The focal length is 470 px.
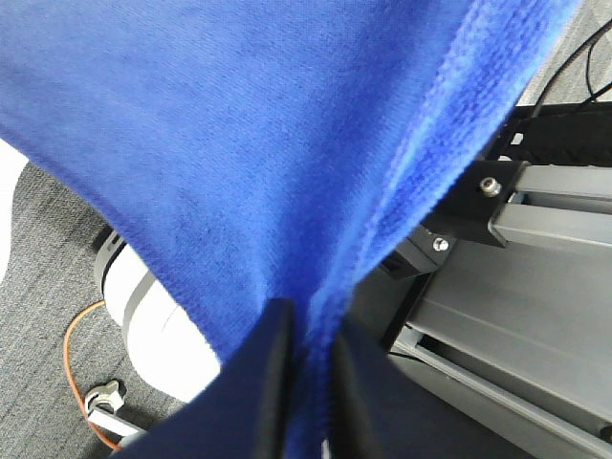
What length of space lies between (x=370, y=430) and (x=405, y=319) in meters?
0.293

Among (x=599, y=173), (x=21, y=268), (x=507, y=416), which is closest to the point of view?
(x=599, y=173)

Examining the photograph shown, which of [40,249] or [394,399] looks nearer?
[394,399]

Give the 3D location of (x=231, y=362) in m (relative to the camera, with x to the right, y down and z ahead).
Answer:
(-0.013, 0.028, 0.086)

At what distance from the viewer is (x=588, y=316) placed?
0.907ft

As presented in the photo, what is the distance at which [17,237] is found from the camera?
0.966m

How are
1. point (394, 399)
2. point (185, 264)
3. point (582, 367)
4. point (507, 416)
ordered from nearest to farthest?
point (394, 399)
point (185, 264)
point (582, 367)
point (507, 416)

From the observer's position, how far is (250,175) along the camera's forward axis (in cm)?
16.0

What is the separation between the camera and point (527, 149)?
0.334 meters

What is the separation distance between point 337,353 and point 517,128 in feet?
1.034

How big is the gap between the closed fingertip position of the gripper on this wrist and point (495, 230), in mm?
138

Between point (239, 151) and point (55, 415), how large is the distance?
112.2 centimetres

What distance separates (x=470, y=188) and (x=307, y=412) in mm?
174

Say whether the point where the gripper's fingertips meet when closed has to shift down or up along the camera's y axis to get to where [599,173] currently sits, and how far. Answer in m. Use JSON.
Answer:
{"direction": "up", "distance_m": 0.047}

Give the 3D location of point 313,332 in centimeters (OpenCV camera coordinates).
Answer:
(0.2, 2.7, 10.2)

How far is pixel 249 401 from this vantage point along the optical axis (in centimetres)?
7.3

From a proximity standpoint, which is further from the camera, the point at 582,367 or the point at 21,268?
the point at 21,268

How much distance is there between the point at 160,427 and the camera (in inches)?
2.60

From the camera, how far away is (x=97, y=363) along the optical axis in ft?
3.511

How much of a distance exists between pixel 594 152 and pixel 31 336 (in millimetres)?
1076

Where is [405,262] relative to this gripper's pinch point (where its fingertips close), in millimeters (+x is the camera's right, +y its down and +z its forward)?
(59, 0, 154)

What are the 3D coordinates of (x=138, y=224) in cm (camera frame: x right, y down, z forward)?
(-5.6, 0.5, 16.1)

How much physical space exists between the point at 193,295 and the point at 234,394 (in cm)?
7.8

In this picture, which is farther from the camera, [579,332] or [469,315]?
[469,315]

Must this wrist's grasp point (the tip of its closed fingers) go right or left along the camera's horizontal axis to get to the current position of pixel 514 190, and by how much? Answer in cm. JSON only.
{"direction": "right", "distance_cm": 9.9}

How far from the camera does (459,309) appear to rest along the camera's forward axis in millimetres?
332

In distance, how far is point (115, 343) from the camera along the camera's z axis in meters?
1.083
